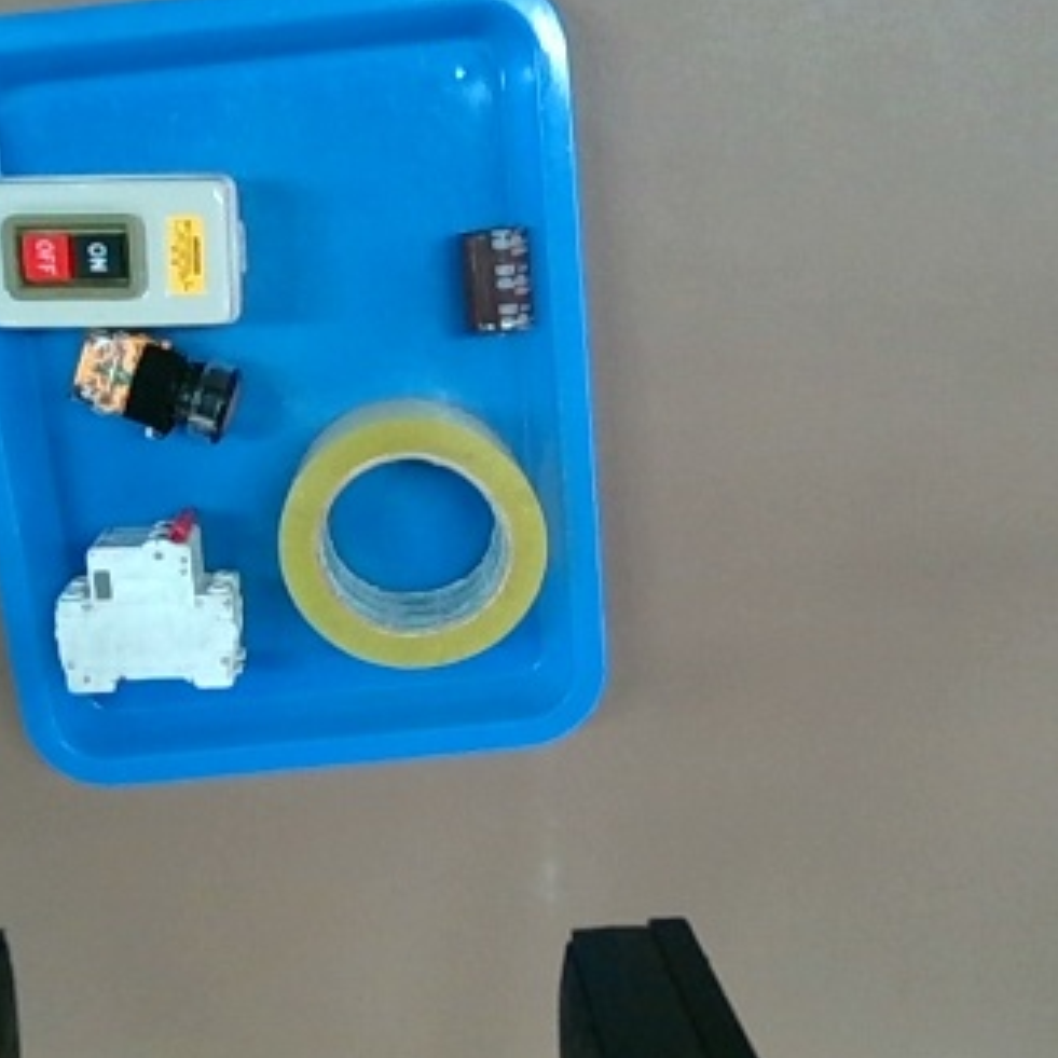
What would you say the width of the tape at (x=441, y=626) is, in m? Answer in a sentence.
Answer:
A gripper closing on the tape at (x=441, y=626) needs an opening of about 0.111 m.
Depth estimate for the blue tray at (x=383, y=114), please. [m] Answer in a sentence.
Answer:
The blue tray at (x=383, y=114) sits 0.528 m from the camera.
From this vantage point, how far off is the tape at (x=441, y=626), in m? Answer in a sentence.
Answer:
The tape at (x=441, y=626) has a depth from the camera of 0.542 m.
